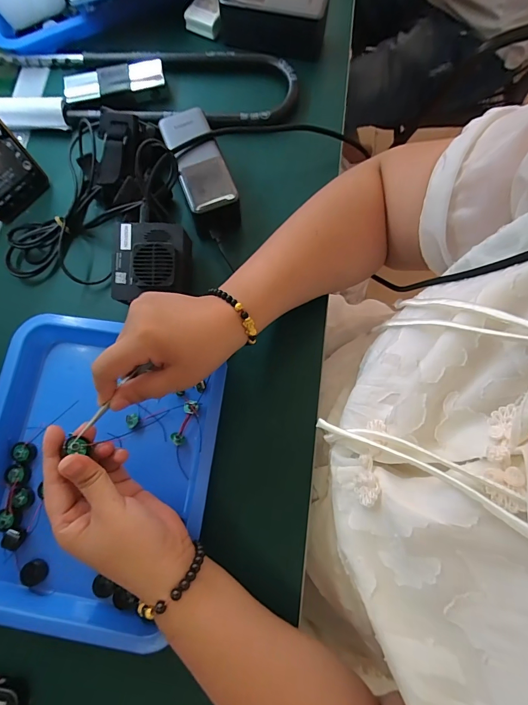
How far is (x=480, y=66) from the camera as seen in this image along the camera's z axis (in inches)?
29.99

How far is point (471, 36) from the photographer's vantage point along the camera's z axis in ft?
2.559

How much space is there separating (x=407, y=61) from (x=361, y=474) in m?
0.929

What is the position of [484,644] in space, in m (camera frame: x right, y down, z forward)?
(0.119, 0.160, 0.195)

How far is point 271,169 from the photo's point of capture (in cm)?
44.2

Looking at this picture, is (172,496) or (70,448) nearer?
(70,448)

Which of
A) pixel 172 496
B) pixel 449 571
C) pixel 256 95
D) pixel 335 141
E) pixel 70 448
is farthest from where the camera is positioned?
pixel 256 95

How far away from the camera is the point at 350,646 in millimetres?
384

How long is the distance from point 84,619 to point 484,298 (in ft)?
1.327

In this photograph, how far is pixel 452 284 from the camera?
28.8cm

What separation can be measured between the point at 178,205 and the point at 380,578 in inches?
16.78

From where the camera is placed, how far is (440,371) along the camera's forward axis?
24.1 centimetres

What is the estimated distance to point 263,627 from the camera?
26.8cm

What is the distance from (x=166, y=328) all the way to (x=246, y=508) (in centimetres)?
19.0

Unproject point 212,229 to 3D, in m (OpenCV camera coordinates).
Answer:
(-0.059, -0.133, 0.399)

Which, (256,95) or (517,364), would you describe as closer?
(517,364)

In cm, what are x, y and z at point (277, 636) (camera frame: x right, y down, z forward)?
(0.9, 22.4, 27.1)

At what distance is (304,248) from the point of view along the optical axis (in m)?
0.331

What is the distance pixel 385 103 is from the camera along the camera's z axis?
84.3 cm

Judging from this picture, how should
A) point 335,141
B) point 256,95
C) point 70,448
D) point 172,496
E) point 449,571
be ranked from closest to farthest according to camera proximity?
point 449,571
point 70,448
point 172,496
point 335,141
point 256,95

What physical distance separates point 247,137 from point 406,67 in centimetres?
65.0

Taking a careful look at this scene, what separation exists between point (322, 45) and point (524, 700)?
2.218ft

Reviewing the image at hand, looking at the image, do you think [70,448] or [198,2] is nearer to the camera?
[70,448]
